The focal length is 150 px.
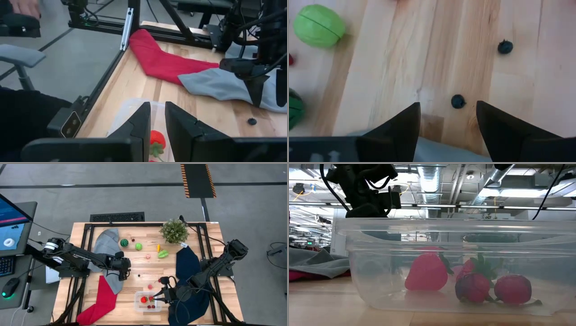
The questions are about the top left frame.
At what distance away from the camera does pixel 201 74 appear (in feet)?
1.354

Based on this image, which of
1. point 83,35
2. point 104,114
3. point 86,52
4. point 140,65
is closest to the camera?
point 104,114

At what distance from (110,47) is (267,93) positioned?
205.4 centimetres

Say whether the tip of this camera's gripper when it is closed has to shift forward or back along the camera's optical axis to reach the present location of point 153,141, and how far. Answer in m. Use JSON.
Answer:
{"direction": "forward", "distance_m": 0.133}

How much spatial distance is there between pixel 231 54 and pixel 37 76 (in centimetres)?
189.0

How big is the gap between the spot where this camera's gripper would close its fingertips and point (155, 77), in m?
0.304

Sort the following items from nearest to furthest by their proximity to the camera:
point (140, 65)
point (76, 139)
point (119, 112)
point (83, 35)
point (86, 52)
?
point (76, 139)
point (119, 112)
point (140, 65)
point (86, 52)
point (83, 35)

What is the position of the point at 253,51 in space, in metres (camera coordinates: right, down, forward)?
(0.359, -0.100, 0.473)

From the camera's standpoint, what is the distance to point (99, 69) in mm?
1784

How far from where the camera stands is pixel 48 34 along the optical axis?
236.8 cm

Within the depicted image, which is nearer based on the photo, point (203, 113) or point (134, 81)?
point (203, 113)

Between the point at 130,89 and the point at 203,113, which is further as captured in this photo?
the point at 130,89

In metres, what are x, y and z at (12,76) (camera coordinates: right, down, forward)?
(-1.505, -0.066, 1.652)

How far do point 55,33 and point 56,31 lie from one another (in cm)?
7.7

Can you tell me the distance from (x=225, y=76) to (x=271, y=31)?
172 mm

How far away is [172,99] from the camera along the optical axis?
35.6 cm

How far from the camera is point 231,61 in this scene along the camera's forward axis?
261 millimetres

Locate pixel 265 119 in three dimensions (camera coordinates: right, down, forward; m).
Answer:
(0.278, 0.085, 0.329)

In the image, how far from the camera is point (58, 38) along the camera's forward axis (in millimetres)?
2292

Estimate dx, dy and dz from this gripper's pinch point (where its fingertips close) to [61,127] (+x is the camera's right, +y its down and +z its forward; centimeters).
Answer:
(-14.1, 5.3, 12.1)

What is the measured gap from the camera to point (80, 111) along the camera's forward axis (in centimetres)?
29.5

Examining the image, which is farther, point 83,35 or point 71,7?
point 83,35

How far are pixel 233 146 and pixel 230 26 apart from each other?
0.571m

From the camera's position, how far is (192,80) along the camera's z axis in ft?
1.283

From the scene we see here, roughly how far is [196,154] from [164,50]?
19.18 inches

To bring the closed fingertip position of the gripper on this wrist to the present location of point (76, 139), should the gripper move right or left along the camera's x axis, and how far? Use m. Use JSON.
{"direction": "left", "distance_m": 0.027}

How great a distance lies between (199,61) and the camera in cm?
48.0
